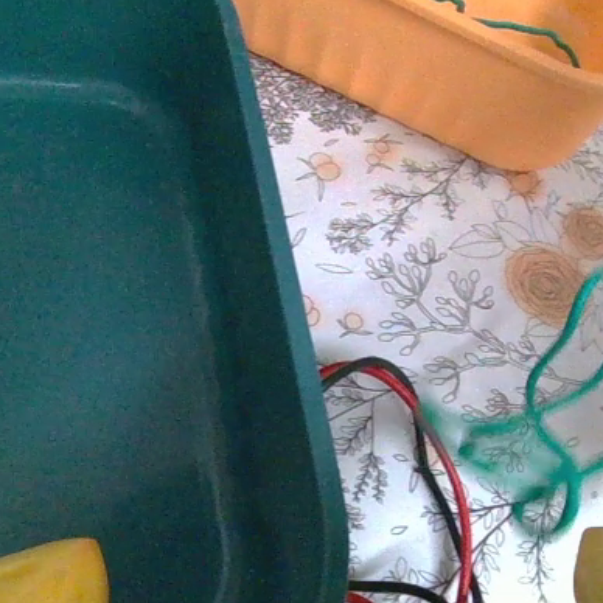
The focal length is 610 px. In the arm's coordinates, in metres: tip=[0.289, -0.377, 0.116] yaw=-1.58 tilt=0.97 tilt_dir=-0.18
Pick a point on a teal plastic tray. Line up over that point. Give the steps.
Teal plastic tray: pixel (69, 353)
Going straight down, the gripper lands at: (301, 589)
Gap right in the image: about -0.067 m
Gap up in the image: about 0.074 m
Image right, in the arm's axes = (cos(yaw), sin(yaw)) = (cos(-1.58), sin(-1.58)) = (-0.009, -1.000)
Image up, in the arm's axes = (-sin(yaw), cos(yaw)) = (1.000, -0.009)
Move = gap right * image right + gap up * image up = -0.067 * (-0.009, -1.000) + 0.074 * (1.000, -0.009) = (0.075, 0.066) m
Goal = tip + move = (0.289, -0.377) + (0.075, 0.066) = (0.364, -0.311) m
Distance to move = sqrt(0.075^2 + 0.066^2) = 0.100 m
Already lined up (within 0.02 m)? 0.100 >= 0.02, so no
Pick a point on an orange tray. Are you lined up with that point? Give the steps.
Orange tray: pixel (498, 94)
Going straight down, the gripper lands at: (301, 589)
Gap right in the image: about 0.075 m
Gap up in the image: about 0.179 m
Image right, in the arm's axes = (cos(yaw), sin(yaw)) = (cos(-1.58), sin(-1.58)) = (-0.009, -1.000)
Image up, in the arm's axes = (-sin(yaw), cos(yaw)) = (1.000, -0.009)
Move = gap right * image right + gap up * image up = 0.075 * (-0.009, -1.000) + 0.179 * (1.000, -0.009) = (0.178, -0.077) m
Goal = tip + move = (0.289, -0.377) + (0.178, -0.077) = (0.467, -0.454) m
Distance to move = sqrt(0.178^2 + (-0.077)^2) = 0.194 m
Lined up (within 0.02 m)? 0.194 >= 0.02, so no
